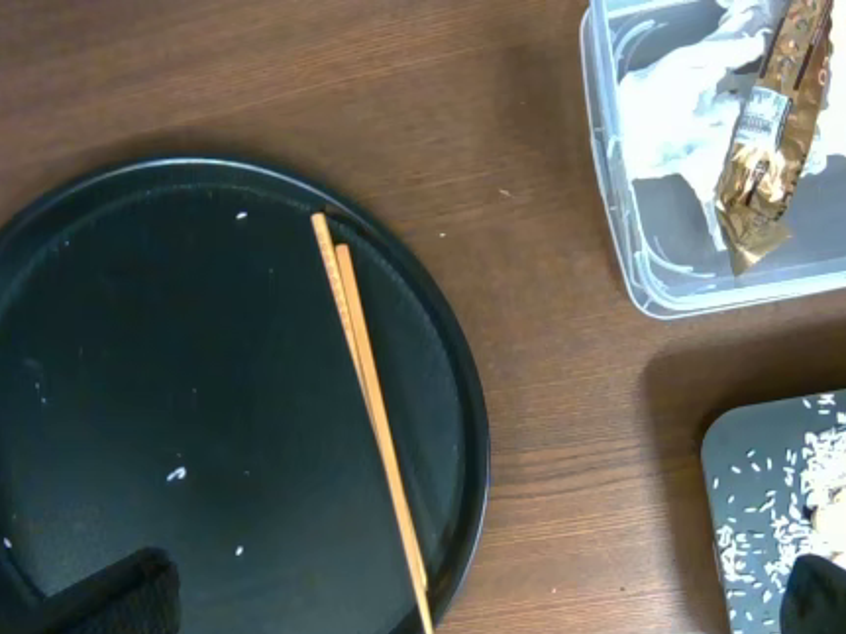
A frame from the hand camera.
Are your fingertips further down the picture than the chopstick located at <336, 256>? yes
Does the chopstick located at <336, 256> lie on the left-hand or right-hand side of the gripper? left
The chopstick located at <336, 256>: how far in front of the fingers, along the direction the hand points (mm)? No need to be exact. 304
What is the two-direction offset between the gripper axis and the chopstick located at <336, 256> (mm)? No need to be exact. left by 88, down by 37
